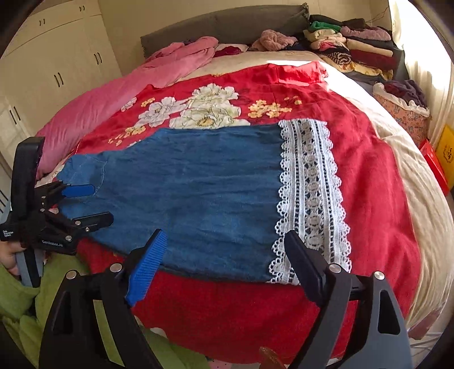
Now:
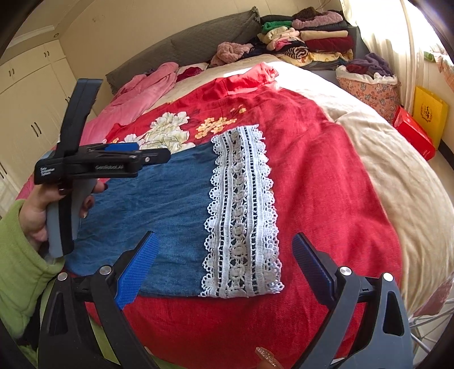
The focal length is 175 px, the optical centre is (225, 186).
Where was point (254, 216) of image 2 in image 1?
[329, 210]
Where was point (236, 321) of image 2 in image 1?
[295, 310]
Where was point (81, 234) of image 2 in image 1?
[101, 192]
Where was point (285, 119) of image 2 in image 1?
[344, 124]
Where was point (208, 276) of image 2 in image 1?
[277, 260]
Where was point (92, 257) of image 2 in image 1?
[116, 221]
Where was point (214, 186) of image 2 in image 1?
[284, 170]
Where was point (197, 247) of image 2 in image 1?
[266, 229]
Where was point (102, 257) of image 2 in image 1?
[132, 224]
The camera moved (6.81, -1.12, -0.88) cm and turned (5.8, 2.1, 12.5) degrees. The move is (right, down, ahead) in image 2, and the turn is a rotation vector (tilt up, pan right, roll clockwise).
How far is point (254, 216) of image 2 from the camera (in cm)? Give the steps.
Same point in image 1: (329, 210)
Lens distortion: too large to triangulate
Estimated depth ≈ 14.9 cm
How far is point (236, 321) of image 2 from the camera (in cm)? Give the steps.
Same point in image 1: (295, 310)
Lens distortion: too large to triangulate
Estimated depth ≈ 11.2 cm
